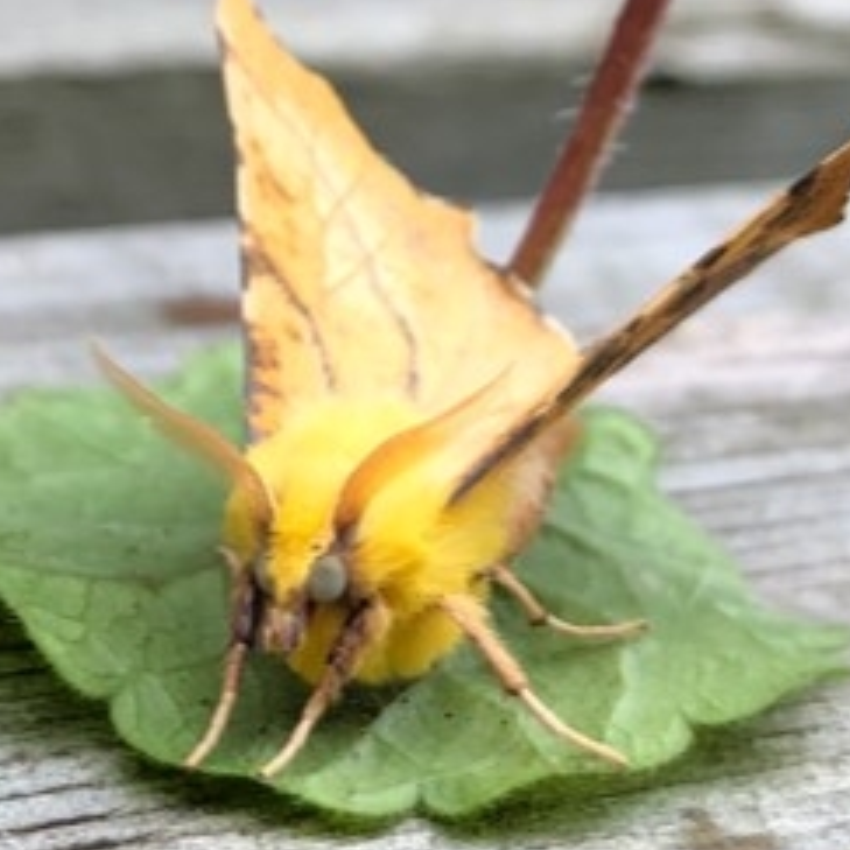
In the actual world, the spot at pixel (823,778) is how far from the yellow moth located at (397,397)? No need to be exact.
2 cm.

Please estimate how far the green leaf located at (379,750) lies from the spot at pixel (176,848). No need to be exact.
1 cm.

Any idea how far the spot at pixel (162,173) is from the spot at pixel (624,494)? No need to be exact.
5 cm.

